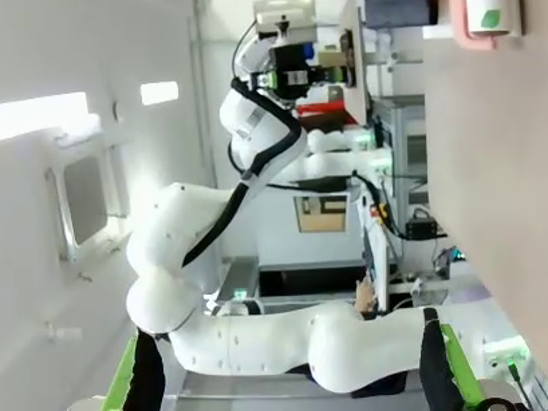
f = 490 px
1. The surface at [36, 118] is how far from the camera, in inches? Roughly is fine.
99 in
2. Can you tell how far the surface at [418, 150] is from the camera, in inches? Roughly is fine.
87 in
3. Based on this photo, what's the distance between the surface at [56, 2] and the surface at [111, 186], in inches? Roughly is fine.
54 in
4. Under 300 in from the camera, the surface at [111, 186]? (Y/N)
Y
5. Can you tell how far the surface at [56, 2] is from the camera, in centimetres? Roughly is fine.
271 cm
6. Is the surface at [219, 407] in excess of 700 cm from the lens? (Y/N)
N
